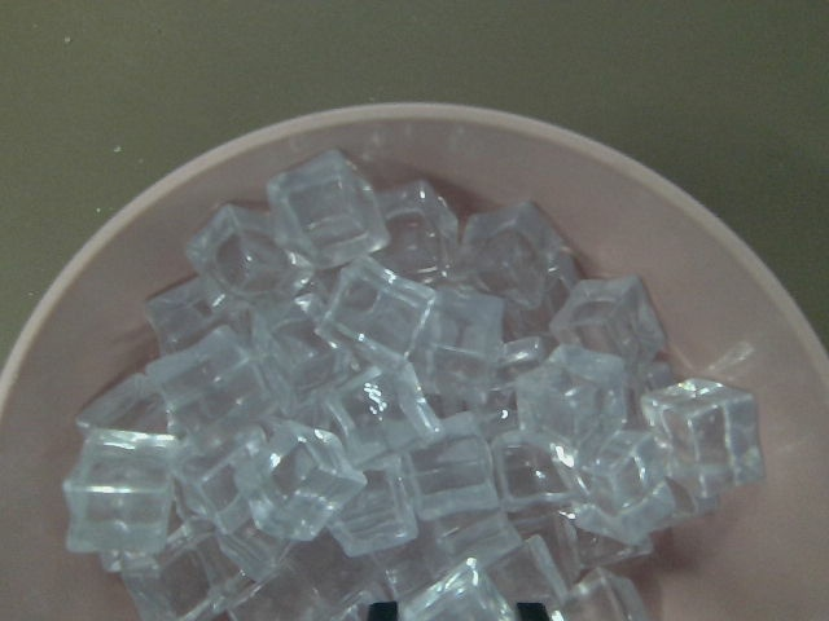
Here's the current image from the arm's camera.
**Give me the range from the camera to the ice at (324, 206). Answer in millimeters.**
151

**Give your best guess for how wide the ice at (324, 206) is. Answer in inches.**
1.1

